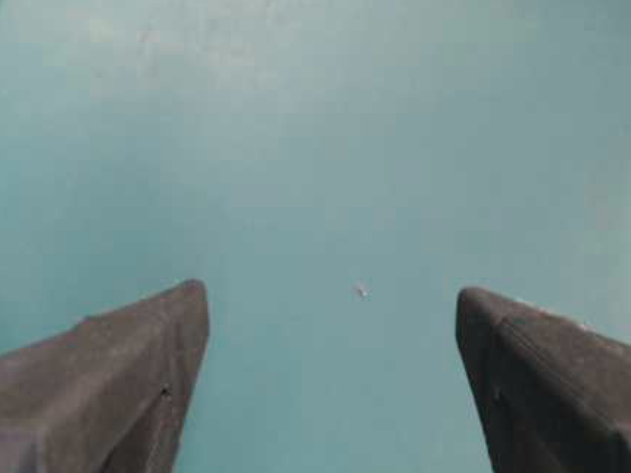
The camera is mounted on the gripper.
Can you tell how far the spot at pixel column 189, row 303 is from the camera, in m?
0.148 m

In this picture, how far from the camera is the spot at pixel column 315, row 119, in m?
0.259 m

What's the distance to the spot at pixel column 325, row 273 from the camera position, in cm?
24.2 cm

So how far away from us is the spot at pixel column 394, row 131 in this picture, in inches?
10.2 in

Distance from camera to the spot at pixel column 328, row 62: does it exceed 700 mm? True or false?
false

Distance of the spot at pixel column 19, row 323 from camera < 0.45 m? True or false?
true

